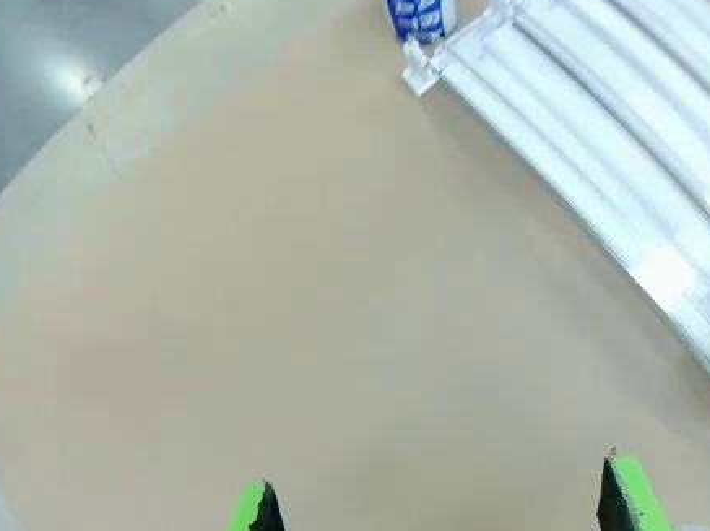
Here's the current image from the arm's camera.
Out of the rack at pixel (655, 104) and the spot at pixel (28, 314), closest to the camera is the rack at pixel (655, 104).
The estimated distance from the rack at pixel (655, 104) to the spot at pixel (28, 314) is 51.6cm.
Between the spot at pixel (8, 104) and the spot at pixel (392, 312), the one more in the foreground is the spot at pixel (392, 312).
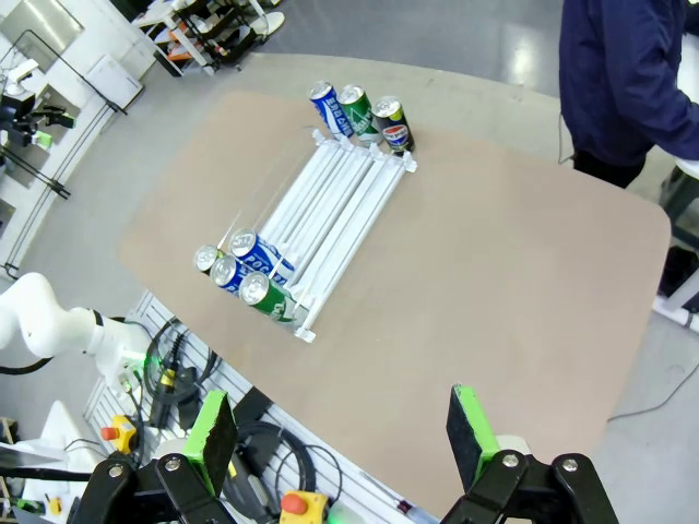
Out of the rack at pixel (329, 209) and the spot at pixel (177, 399), closest to the camera is the rack at pixel (329, 209).
The estimated distance from the rack at pixel (329, 209) to the spot at pixel (632, 478) is 138.4cm.
Between the spot at pixel (245, 271) and the spot at pixel (289, 240), the one more in the foreground is the spot at pixel (245, 271).
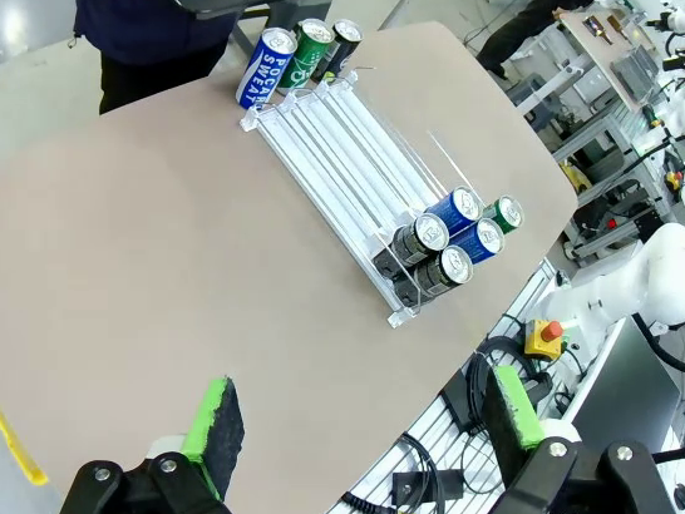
Out of the rack at pixel (354, 162) and the red button at pixel (547, 331), closest to the camera is the rack.
The estimated distance from the red button at pixel (547, 331) to the spot at pixel (550, 288) is 23.1cm.
Between the spot at pixel (242, 372) and the spot at pixel (562, 356), the one more in the foreground is the spot at pixel (242, 372).
